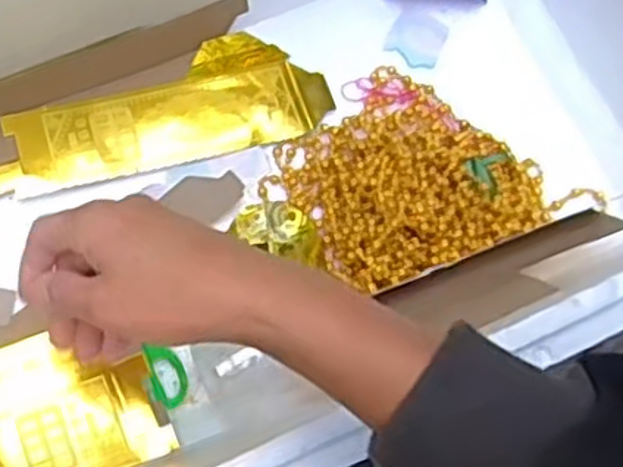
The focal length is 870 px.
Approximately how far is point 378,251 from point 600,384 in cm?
26.1

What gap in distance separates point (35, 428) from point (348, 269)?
235 millimetres

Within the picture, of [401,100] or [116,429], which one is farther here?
[401,100]

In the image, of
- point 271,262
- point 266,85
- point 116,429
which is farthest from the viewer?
point 266,85

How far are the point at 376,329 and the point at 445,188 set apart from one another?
304 millimetres

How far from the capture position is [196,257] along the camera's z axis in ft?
1.25

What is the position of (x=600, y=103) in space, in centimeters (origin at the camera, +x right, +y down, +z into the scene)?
(20.5, -10.0, 71.2)

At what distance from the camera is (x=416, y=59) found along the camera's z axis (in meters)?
0.70

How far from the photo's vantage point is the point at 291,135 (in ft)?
2.14

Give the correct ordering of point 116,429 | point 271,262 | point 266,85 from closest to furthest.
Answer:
point 271,262 < point 116,429 < point 266,85

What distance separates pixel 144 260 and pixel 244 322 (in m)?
0.05

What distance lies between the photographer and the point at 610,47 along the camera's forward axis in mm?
688

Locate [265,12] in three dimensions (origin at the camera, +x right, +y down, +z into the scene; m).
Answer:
(-0.036, -0.170, 0.667)

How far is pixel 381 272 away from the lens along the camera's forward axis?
62.6cm

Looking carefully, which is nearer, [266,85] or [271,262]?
[271,262]

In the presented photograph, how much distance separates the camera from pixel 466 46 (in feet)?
2.49

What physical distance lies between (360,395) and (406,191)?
0.977 feet

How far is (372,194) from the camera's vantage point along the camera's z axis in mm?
632

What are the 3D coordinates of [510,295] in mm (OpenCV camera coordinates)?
(113, 35, 579)

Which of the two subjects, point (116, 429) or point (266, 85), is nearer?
point (116, 429)

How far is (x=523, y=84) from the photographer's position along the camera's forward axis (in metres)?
0.74

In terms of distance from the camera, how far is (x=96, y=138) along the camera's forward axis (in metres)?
0.61

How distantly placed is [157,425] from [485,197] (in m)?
0.28
